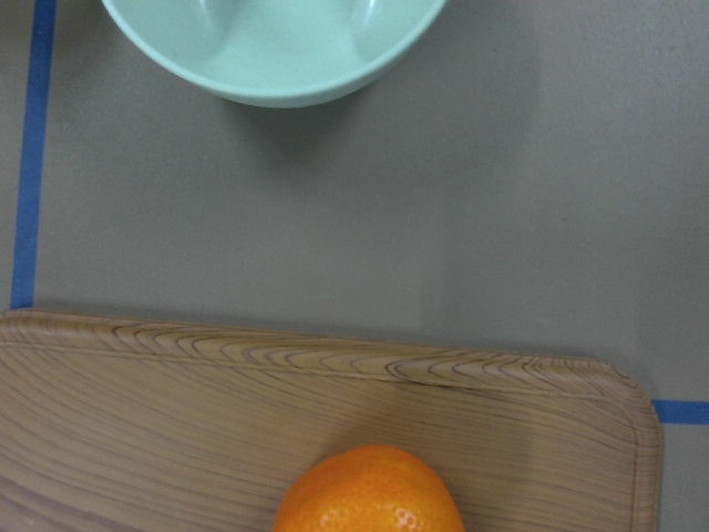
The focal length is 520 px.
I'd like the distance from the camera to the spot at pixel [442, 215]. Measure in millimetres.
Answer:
Somewhere near 227 mm.
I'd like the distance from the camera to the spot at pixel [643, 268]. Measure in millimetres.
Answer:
225 mm or so.
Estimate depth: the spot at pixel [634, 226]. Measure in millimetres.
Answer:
226 mm, roughly.
